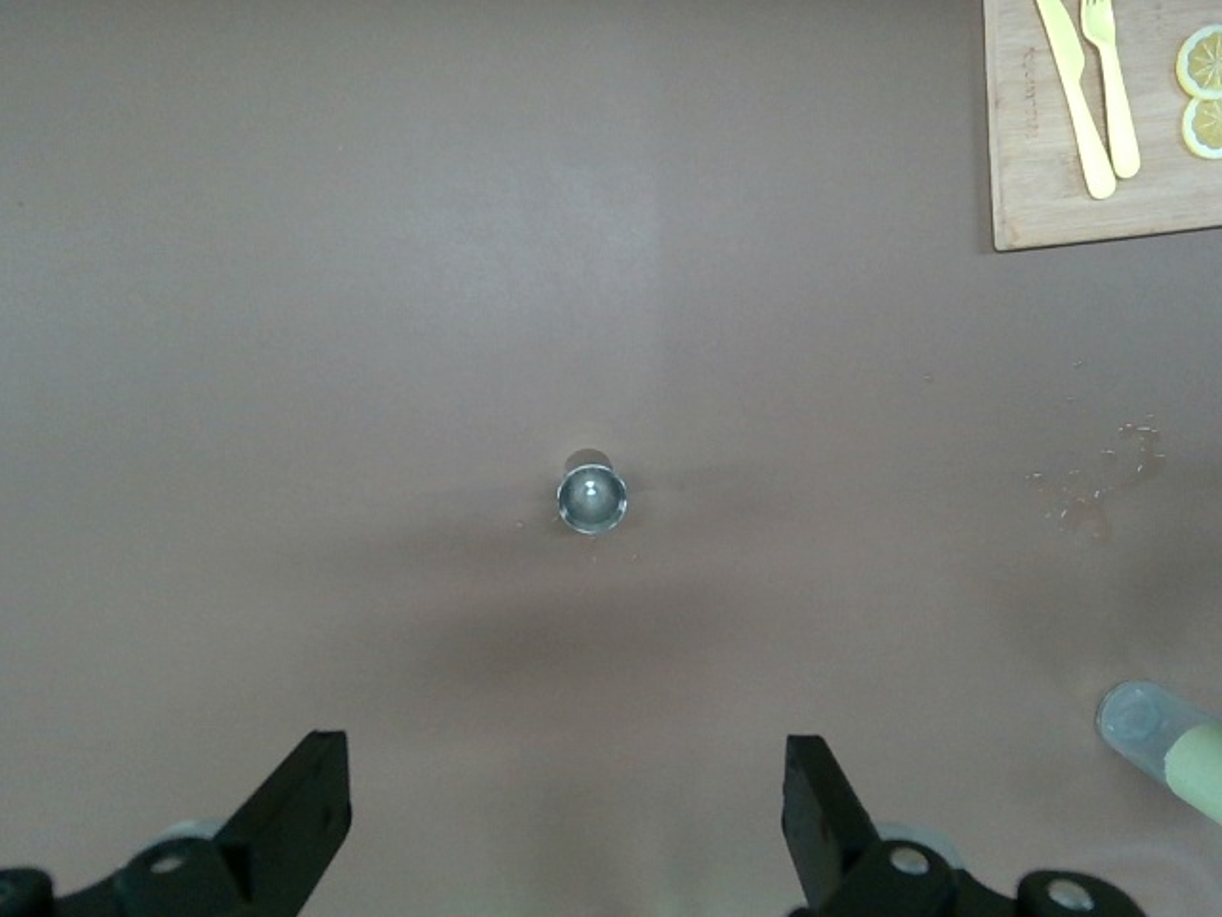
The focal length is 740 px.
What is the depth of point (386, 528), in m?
0.61
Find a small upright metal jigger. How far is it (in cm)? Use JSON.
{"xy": [592, 497], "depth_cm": 51.5}
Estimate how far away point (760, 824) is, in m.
0.69
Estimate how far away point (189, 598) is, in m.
0.61
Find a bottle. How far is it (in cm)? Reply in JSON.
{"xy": [1165, 736], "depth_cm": 63.3}
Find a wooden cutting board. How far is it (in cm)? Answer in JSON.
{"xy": [1051, 190], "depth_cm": 58.9}
